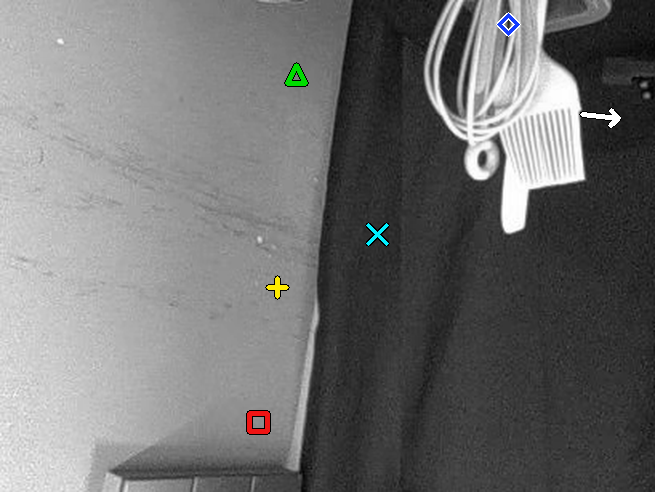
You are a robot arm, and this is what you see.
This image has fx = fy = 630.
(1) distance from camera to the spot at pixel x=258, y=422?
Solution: 883 mm
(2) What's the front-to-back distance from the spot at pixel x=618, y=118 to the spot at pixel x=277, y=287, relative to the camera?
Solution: 165 mm
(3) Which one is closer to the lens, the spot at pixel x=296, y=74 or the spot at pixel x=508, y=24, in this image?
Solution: The spot at pixel x=508, y=24
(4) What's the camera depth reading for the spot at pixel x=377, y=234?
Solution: 955 mm
